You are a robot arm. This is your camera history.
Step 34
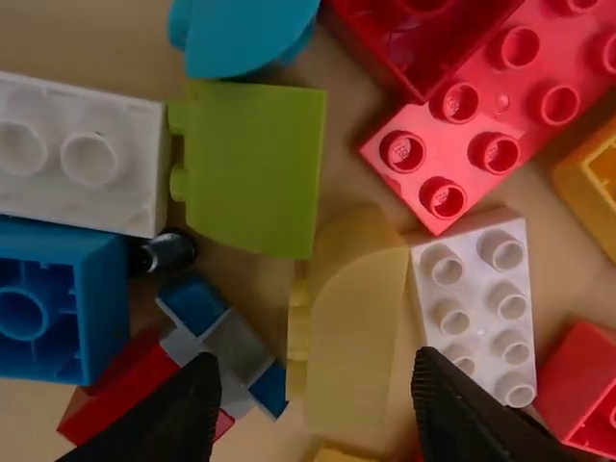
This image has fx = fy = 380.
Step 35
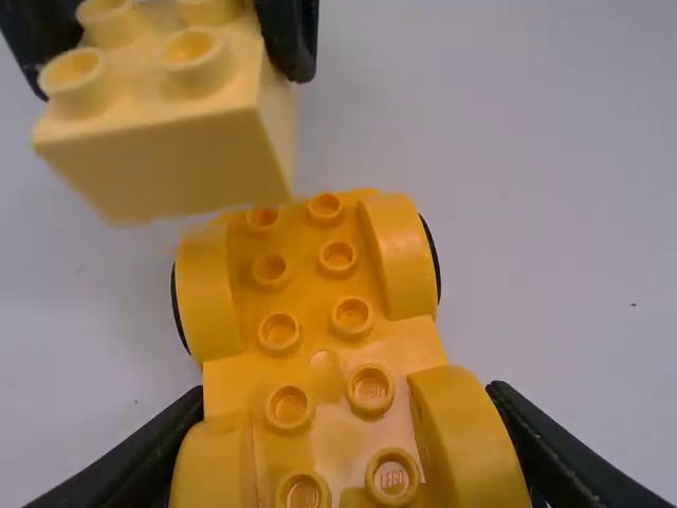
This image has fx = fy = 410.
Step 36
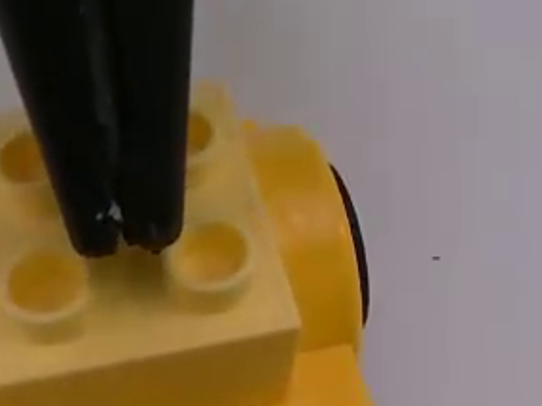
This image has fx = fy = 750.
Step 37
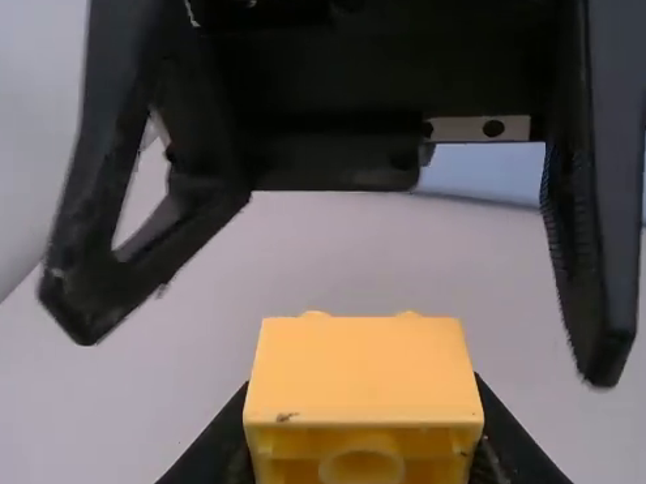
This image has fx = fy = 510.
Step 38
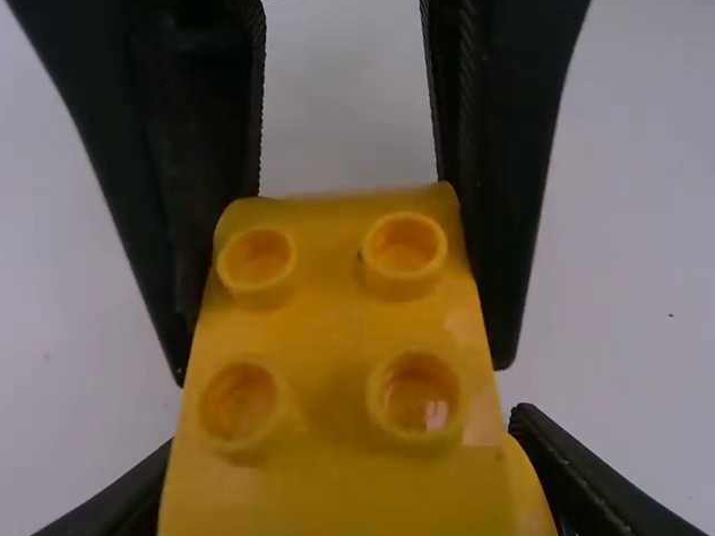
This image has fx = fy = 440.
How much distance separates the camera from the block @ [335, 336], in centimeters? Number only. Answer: 5.6
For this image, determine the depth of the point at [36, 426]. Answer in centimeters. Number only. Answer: 10.8
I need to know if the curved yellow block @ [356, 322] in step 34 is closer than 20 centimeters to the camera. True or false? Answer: True
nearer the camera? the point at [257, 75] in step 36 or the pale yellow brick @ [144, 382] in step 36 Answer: pale yellow brick @ [144, 382] in step 36
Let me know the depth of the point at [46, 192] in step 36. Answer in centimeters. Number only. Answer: 8.2
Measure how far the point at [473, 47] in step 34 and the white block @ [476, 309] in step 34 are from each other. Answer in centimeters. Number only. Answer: 7.0
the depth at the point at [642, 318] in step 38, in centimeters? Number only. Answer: 11.7
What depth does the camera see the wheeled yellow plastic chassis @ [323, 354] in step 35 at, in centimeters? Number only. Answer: 8.6
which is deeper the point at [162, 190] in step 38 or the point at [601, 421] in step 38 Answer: point at [601, 421] in step 38
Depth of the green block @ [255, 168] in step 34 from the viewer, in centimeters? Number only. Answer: 7.3
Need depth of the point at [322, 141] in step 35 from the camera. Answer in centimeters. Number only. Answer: 15.9
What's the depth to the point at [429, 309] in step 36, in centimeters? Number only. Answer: 12.1
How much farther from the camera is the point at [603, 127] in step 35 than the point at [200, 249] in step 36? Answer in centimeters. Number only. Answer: 8.1
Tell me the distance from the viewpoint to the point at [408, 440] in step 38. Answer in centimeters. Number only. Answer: 4.7
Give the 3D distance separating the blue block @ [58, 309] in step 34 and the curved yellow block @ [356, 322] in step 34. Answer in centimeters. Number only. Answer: 6.7
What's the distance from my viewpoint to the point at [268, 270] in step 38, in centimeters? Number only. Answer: 6.2
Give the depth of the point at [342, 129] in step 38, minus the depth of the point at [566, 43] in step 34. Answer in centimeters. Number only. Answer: 8.1
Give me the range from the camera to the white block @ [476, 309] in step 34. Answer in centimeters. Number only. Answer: 10.8
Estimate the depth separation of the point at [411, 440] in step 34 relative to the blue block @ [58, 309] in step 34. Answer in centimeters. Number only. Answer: 5.4
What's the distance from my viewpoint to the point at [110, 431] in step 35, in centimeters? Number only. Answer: 10.1
